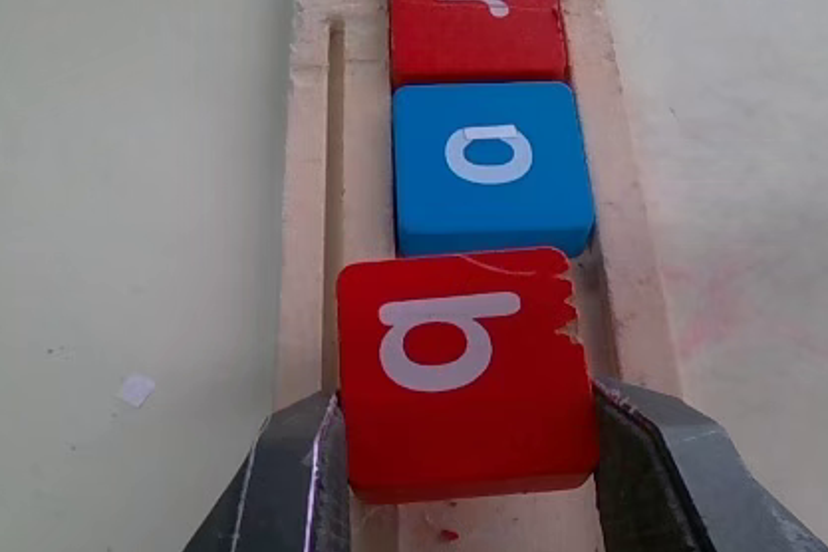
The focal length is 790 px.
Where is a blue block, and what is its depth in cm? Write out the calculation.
Location: (491, 153)
Opposite edges: (396, 168), (586, 168)
Apparent size = 586 - 396 = 190 px
Physical size: about 3.2 cm
Distance = focal length * physical size / apparent size = 790 * 3.2 / 190 = 13.3 cm
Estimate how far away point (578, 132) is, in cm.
13.6
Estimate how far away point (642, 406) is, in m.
0.087
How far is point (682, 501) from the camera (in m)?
0.069
